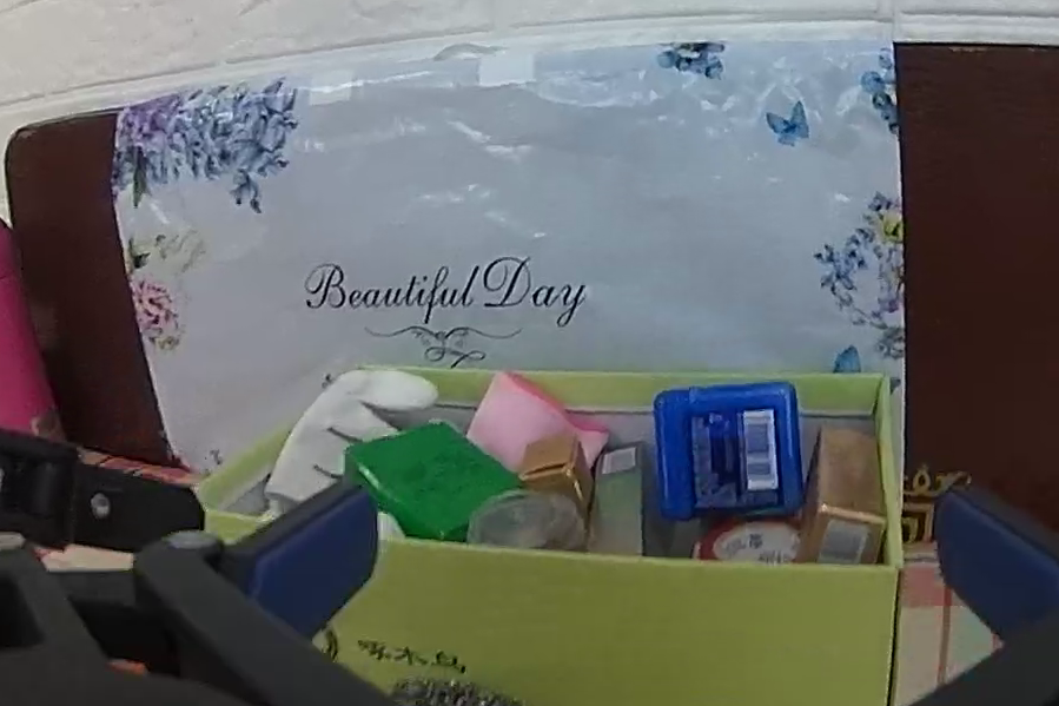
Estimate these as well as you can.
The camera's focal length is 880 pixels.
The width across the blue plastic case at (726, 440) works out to 58 mm.
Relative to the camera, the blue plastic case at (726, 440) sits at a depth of 344 mm.
